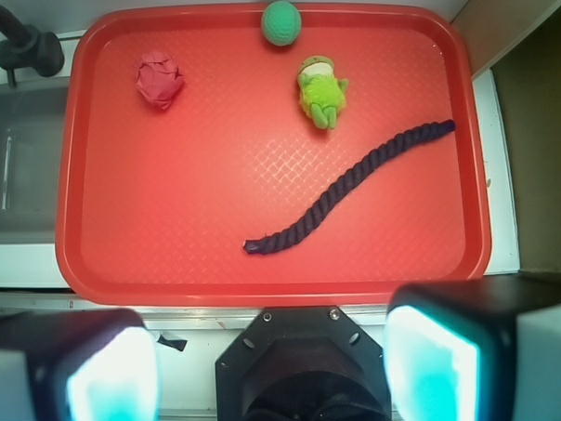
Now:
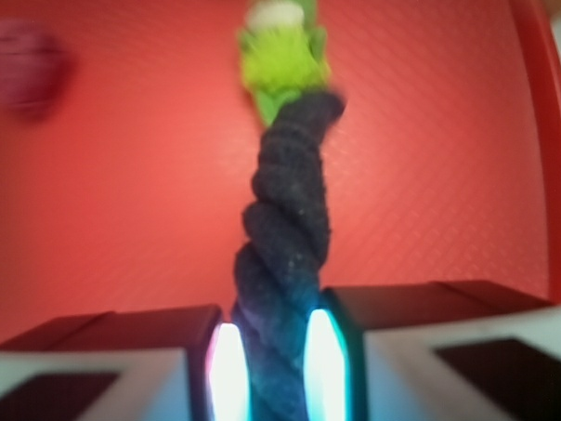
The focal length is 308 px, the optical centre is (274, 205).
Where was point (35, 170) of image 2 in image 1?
[156, 144]
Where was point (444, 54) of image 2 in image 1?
[409, 98]
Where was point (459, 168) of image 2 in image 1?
[415, 165]
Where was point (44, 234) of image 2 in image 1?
[156, 184]
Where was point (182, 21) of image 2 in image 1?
[256, 67]
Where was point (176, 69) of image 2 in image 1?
[251, 94]
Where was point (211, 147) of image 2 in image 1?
[267, 140]
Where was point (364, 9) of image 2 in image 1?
[363, 69]
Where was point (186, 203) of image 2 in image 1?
[249, 171]
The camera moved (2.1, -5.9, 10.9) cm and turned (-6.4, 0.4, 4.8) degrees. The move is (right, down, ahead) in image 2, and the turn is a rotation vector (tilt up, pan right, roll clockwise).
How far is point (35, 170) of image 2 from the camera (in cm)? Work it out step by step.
In image 1: (156, 144)
Lens distortion: too large to triangulate
Depth by eye ≈ 17.0 cm
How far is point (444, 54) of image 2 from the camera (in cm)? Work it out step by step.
In image 1: (409, 98)
Lens distortion: too large to triangulate
Depth by eye ≈ 16.9 cm
